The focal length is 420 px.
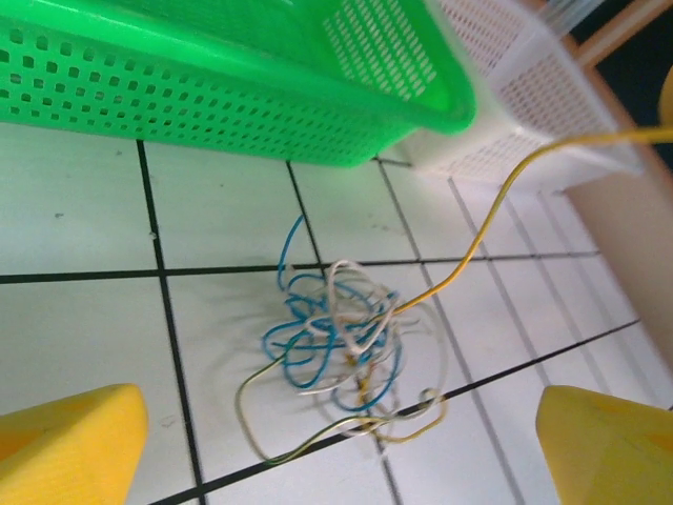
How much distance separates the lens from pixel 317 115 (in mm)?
231

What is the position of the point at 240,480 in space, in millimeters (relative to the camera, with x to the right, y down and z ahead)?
(-41, 99, 182)

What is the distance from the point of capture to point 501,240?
42.6cm

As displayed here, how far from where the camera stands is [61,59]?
0.519 feet

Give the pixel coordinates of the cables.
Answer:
(337, 342)

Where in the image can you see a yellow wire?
(478, 242)

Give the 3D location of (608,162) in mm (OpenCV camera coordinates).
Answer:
(271, -91, 408)

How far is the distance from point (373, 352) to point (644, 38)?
667 mm

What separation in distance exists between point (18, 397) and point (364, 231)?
0.725 ft

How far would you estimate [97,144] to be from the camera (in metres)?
0.218

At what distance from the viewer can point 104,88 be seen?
0.178 m

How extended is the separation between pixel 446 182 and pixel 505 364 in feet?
0.600

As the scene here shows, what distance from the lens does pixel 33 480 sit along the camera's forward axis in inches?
2.41

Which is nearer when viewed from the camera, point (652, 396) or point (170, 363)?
point (170, 363)

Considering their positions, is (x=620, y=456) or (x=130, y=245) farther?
(x=130, y=245)

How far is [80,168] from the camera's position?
8.13 inches

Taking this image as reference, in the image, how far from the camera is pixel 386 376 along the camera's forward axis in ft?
0.842

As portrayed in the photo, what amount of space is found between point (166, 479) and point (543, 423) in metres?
0.146

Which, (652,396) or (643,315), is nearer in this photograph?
(652,396)
